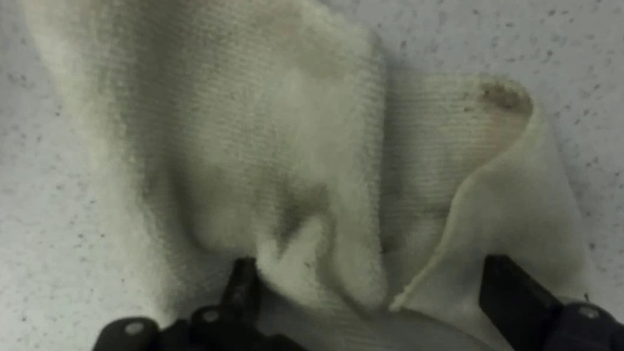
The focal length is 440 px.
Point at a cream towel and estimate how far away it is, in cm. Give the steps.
Position in the image: (281, 107)
Opposite edges: (95, 173), (574, 198)
Apparent size = √((574 − 95)² + (198 − 173)²) = 480 px
Real size ≈ 15.3 cm
Distance from the camera = focal length × real size ÷ apparent size = 440 × 15.3 ÷ 480 = 14.0 cm
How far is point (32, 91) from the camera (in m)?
0.131
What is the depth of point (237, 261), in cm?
14.9
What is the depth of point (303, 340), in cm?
15.0
